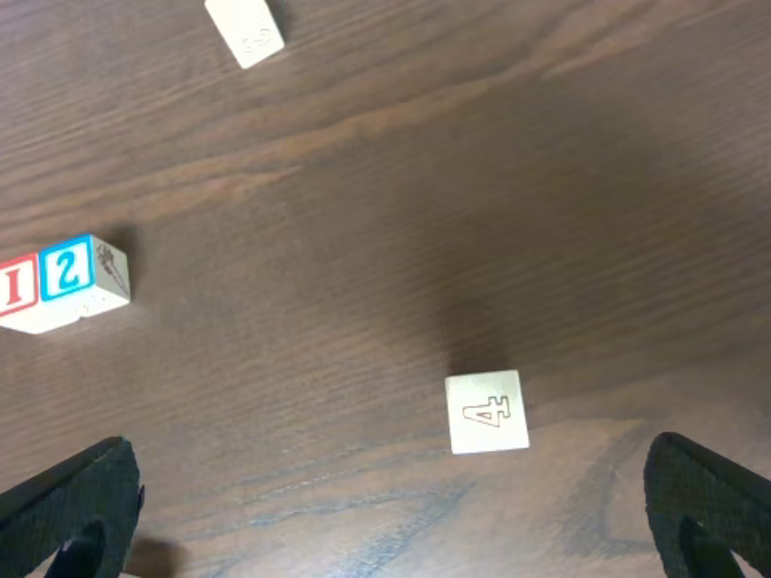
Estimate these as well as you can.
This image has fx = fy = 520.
Relative to my fingertips, how far to the side is the cube located at (61, 283)?
1) left 16.0 centimetres
2) right 16.0 centimetres
Answer:
1
How far would my fingertips travel in a straight line to get to the block located at (482, 394)?
1) 6.5 centimetres
2) 21.7 centimetres
3) 11.9 centimetres
4) 3.6 centimetres
Answer:
3
Can you tell how far the cube located at (61, 283) is from the camera?
1) 51.8 centimetres
2) 105.3 centimetres
3) 25.5 centimetres
4) 12.5 centimetres
Answer:
3
